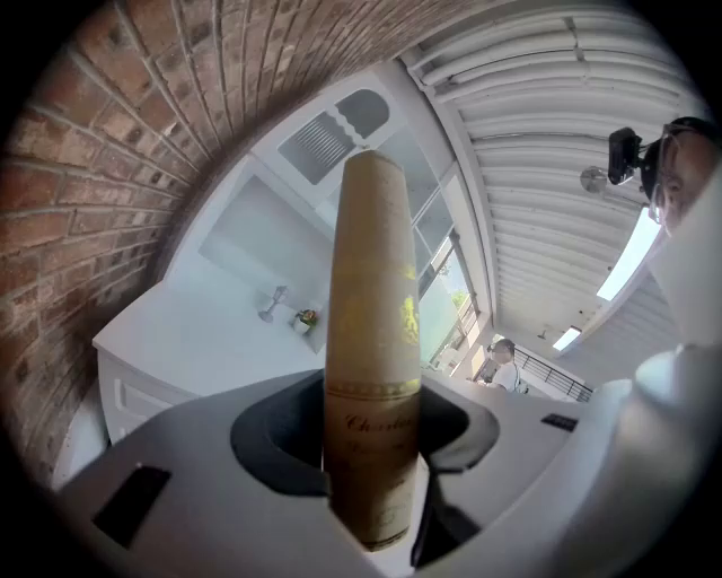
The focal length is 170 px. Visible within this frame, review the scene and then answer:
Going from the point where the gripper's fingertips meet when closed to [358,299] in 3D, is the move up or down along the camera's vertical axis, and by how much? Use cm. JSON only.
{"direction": "up", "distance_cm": 4.8}

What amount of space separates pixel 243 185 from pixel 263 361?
2.423 ft

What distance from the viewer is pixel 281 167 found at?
17.79 inches

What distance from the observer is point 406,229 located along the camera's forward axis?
0.325 feet

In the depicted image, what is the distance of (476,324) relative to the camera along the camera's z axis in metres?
3.81

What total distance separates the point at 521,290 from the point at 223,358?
3960 mm

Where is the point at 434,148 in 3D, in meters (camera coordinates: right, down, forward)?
(0.618, -1.201, 1.154)

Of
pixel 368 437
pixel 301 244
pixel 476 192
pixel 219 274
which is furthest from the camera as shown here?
pixel 476 192

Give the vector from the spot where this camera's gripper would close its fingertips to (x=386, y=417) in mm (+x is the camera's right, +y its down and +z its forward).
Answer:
(3, 8, -40)

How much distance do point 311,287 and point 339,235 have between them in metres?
0.93

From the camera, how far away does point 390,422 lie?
0.07 m

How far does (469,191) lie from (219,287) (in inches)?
89.24

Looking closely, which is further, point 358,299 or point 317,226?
point 317,226

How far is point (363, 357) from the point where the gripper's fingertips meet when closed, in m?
0.04

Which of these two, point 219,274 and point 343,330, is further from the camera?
point 219,274

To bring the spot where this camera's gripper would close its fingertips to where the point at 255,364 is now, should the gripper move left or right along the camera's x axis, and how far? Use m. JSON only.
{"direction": "left", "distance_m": 0.410}

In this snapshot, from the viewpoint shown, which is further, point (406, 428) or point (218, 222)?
point (218, 222)

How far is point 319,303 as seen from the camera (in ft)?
3.46

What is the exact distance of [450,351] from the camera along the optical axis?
2536mm

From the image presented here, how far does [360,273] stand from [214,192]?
1.985 ft

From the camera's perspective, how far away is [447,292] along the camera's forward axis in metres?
2.72

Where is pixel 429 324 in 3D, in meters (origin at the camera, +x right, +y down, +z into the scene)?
(1.114, 0.609, 2.712)

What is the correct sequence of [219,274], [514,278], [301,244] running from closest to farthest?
[219,274] < [301,244] < [514,278]

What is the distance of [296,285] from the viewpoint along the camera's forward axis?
0.93 m

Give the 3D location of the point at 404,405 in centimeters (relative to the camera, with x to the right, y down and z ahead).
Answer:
(2.1, 5.9, 7.4)

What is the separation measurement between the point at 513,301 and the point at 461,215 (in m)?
2.57

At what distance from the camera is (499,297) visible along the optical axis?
3174 millimetres
